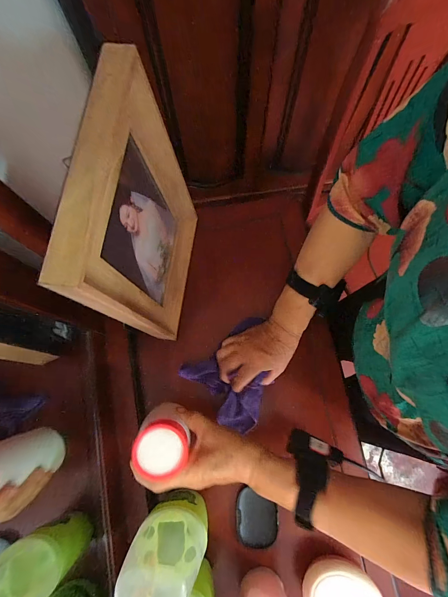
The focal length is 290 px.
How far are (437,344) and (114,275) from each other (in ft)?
1.05

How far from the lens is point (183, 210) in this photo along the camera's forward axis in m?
0.53

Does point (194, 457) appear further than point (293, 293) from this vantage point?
No

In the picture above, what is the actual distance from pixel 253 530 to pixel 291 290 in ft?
1.25

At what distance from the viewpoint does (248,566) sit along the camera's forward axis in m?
0.42

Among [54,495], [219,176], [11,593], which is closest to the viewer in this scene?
[11,593]

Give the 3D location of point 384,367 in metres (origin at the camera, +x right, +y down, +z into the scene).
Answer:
(0.221, 0.096, 0.376)

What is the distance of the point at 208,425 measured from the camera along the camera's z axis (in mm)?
355

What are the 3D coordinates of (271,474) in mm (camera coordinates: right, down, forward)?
(56, 205, 313)

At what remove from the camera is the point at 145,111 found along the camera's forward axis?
362mm

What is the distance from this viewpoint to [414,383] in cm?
25.0

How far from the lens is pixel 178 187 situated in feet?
1.60

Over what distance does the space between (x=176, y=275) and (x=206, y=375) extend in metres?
0.19

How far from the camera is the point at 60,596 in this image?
1.206 ft

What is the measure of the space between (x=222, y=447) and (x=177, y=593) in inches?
5.64

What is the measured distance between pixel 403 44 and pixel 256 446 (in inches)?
29.99

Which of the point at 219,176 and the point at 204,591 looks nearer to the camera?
the point at 204,591

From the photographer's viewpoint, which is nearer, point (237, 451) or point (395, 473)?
point (237, 451)

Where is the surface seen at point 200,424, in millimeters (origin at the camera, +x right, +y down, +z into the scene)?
(-29, 163, 356)

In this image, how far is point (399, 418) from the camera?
0.37m

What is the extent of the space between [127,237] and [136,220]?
29 millimetres

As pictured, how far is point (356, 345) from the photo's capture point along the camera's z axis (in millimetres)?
441

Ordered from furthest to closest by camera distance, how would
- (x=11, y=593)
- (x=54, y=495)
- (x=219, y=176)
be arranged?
1. (x=219, y=176)
2. (x=54, y=495)
3. (x=11, y=593)
